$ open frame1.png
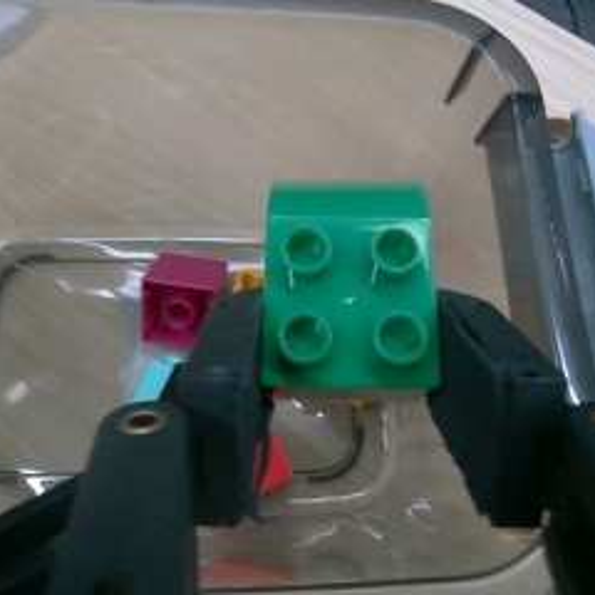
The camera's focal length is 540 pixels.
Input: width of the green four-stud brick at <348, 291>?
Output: roughly 3.0 centimetres
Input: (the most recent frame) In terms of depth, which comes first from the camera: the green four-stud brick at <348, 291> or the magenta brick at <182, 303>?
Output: The closer one is the green four-stud brick.
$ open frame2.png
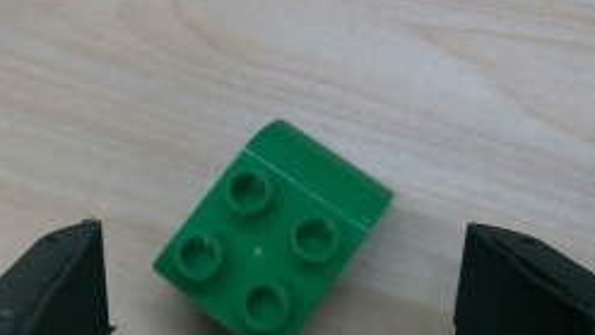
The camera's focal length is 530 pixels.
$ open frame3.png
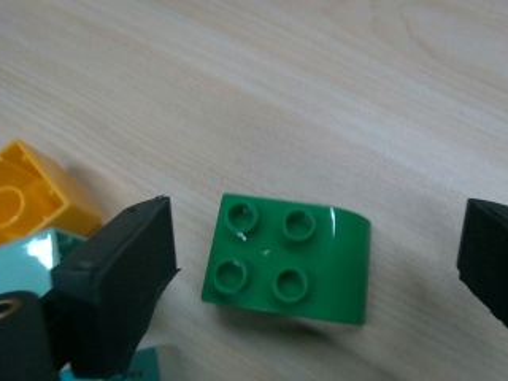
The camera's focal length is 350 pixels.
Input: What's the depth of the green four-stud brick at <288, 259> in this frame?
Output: It's roughly 9.8 centimetres from the lens.
